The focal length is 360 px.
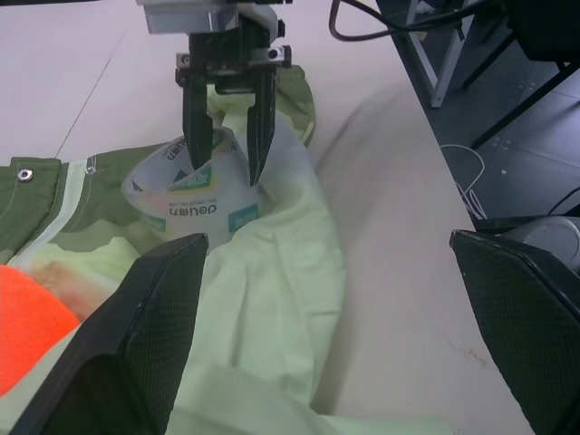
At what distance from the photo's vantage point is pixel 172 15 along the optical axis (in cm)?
16.7

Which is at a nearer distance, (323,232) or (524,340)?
(524,340)

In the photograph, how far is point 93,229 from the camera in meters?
0.278

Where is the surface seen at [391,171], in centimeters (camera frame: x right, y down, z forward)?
(9.2, -4.3, 32.7)

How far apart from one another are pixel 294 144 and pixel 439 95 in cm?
103.2

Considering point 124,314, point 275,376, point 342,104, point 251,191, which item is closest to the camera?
point 124,314

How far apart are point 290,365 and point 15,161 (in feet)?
1.102

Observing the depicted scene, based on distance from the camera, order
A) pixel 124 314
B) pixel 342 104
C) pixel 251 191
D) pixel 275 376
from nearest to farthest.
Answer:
pixel 124 314
pixel 275 376
pixel 251 191
pixel 342 104

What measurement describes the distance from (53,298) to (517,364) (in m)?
0.227

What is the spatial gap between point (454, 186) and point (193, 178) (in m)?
0.224

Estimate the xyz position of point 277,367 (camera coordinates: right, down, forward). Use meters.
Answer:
(-0.006, 0.078, 0.188)

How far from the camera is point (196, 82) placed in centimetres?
22.9

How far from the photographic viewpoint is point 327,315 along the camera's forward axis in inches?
8.04

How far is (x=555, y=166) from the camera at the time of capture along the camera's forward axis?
42.45 inches

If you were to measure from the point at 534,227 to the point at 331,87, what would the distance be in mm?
339

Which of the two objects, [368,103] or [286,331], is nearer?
[286,331]

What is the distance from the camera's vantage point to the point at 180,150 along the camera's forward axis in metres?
0.261

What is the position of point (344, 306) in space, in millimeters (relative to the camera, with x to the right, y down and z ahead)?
(38, 60, 246)

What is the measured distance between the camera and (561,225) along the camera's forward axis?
44.1cm

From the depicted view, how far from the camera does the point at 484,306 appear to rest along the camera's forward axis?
8.7 cm

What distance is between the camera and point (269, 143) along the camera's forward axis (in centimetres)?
24.2
